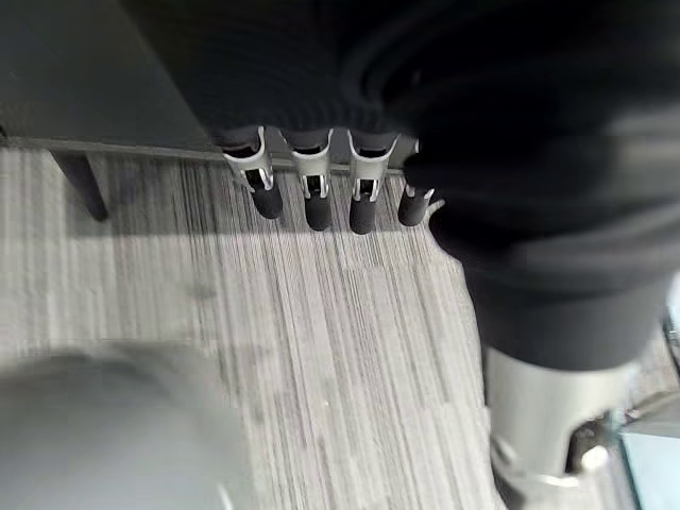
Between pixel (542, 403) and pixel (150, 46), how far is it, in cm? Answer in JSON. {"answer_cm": 12.0}
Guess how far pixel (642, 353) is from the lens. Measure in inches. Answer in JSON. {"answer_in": 2.8}
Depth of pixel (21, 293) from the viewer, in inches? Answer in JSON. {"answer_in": 20.4}
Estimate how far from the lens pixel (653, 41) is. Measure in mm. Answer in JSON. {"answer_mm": 43}
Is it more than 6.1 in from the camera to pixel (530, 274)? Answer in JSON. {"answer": false}
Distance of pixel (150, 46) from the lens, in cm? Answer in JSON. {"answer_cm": 7.3}
